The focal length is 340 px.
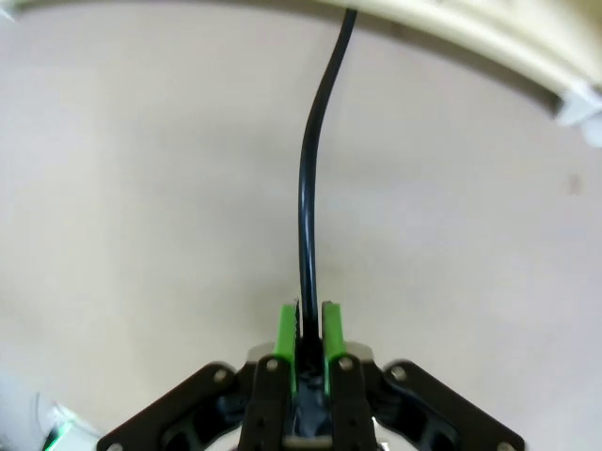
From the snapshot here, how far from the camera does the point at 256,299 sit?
0.226 m

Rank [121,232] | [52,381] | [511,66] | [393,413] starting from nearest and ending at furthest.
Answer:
[393,413] → [511,66] → [121,232] → [52,381]

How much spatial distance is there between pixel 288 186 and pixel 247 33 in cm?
11.0

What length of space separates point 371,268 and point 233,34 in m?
0.184

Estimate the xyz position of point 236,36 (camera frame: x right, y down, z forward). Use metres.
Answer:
(-0.044, -0.134, 0.200)

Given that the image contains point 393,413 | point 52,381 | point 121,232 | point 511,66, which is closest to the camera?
point 393,413

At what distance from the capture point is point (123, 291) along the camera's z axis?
233mm

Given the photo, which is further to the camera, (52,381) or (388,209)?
(52,381)

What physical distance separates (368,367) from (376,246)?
4.69 inches

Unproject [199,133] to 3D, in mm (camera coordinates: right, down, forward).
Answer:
(-67, -66, 212)

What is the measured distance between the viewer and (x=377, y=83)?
20.0 cm

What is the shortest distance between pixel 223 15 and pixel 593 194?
0.313 meters

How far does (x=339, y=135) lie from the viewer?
0.680ft

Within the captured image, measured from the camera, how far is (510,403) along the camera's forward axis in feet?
0.748

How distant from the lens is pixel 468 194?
20.7 centimetres

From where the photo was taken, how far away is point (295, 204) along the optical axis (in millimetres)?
215

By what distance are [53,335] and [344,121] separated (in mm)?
309

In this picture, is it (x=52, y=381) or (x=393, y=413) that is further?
(x=52, y=381)

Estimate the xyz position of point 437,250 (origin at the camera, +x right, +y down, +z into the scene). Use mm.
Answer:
(91, 11, 214)

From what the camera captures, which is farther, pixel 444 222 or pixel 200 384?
pixel 444 222

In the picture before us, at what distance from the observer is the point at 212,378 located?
0.326 ft

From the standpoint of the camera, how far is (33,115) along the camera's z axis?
217 millimetres

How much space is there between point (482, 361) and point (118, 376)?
0.299m
